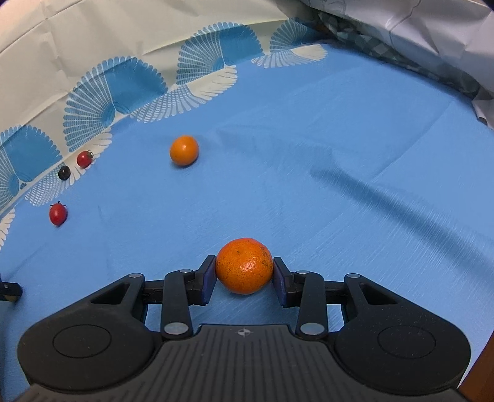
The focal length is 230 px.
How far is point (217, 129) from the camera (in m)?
0.316
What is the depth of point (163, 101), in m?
0.446
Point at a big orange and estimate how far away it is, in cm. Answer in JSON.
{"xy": [244, 261], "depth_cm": 12.4}
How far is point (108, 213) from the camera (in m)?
0.250
